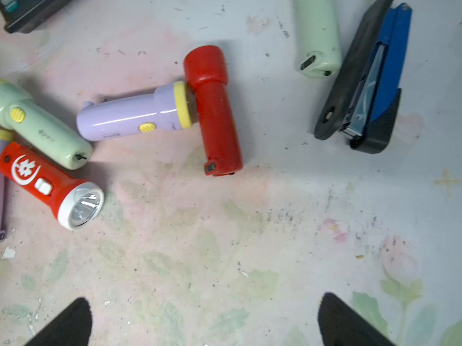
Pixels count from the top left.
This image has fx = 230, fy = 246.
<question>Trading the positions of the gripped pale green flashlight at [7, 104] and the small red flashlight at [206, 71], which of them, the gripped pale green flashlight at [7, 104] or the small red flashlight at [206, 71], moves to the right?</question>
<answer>The gripped pale green flashlight</answer>
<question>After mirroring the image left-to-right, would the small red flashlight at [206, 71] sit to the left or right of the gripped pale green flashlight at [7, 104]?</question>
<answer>Left</answer>
